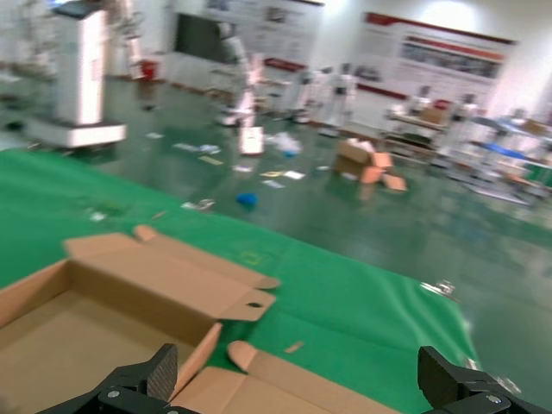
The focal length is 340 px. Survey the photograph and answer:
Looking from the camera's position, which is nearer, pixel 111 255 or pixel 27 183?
pixel 111 255

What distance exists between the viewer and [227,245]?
723 millimetres

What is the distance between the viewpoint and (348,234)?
289.9cm

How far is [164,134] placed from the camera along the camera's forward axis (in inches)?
172.04

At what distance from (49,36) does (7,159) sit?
488.9 cm

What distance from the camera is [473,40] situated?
5682 millimetres

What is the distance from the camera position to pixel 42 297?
1.475 feet

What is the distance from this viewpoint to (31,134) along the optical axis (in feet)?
9.115

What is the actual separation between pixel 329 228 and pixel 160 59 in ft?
20.425

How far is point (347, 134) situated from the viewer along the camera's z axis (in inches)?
264.11

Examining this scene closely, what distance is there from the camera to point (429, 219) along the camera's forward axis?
381.9cm

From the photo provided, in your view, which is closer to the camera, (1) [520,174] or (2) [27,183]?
(2) [27,183]

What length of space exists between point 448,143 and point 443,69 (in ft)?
4.300

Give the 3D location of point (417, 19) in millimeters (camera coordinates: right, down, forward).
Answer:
(2435, -3326, 5854)

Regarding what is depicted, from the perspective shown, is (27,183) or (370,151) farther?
(370,151)

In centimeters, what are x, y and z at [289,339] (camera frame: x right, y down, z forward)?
(1.7, 19.6, 50.8)

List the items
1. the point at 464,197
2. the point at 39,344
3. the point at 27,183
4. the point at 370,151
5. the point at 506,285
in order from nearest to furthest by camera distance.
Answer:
the point at 39,344
the point at 27,183
the point at 506,285
the point at 370,151
the point at 464,197

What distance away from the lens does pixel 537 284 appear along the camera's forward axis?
9.497 ft

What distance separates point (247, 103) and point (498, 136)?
426.3 centimetres

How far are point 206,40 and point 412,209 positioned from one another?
209.86 inches

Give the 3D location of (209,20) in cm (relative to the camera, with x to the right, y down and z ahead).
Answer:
(-139.5, -384.3, 681.2)

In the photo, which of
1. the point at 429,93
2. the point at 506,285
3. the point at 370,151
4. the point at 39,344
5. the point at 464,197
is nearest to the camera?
the point at 39,344

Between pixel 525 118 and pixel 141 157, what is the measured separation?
20.106 ft
